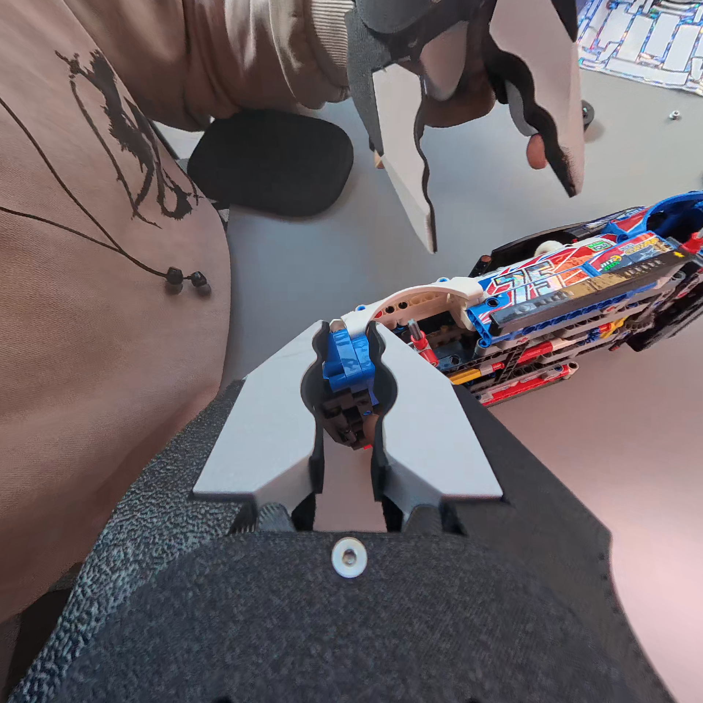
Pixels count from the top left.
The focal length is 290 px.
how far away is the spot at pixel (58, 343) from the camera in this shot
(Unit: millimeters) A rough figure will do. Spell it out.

one hundred seventy-five millimetres

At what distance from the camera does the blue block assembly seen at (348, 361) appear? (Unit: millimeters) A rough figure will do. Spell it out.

one hundred thirty-nine millimetres

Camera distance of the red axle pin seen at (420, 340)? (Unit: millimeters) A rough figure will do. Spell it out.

one hundred fifty-two millimetres

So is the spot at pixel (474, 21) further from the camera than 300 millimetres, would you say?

no

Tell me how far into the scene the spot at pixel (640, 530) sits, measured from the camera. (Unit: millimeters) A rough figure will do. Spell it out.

two hundred eleven millimetres

